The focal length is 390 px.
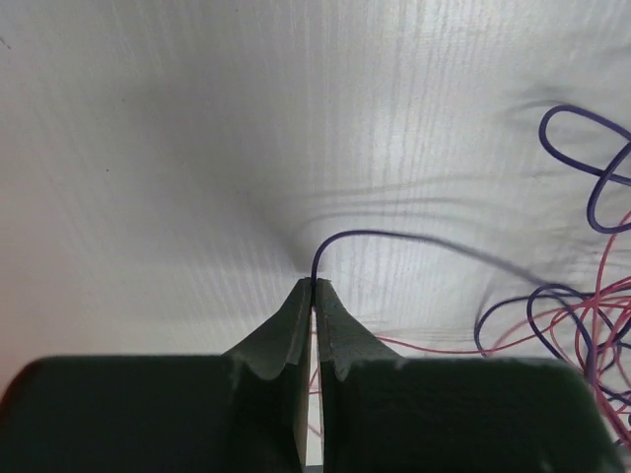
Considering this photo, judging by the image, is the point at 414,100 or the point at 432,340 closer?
the point at 414,100

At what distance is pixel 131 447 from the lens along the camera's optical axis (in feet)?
0.097

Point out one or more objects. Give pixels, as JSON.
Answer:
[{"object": "purple cable", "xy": [393, 235]}]

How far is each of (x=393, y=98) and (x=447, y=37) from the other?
0.069 ft

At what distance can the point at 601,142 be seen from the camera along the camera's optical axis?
0.406 ft

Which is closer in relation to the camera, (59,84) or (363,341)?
(363,341)

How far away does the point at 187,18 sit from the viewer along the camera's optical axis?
0.332ft

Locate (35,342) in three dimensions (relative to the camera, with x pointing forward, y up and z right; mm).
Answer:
(180, -43, -125)

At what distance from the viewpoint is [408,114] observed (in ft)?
0.387

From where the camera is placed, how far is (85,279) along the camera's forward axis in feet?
0.514

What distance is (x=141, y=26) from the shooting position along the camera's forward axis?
10.2 centimetres

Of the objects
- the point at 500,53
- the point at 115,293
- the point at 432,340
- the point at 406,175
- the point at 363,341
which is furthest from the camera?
the point at 432,340

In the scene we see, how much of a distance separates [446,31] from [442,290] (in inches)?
3.97

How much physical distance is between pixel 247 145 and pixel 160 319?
9.3 centimetres

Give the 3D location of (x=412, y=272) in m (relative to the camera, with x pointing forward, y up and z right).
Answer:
(0.158, -0.010, 0.044)

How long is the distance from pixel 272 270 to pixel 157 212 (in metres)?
0.048

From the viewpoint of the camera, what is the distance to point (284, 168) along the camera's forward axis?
128 millimetres

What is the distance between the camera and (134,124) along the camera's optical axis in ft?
0.389
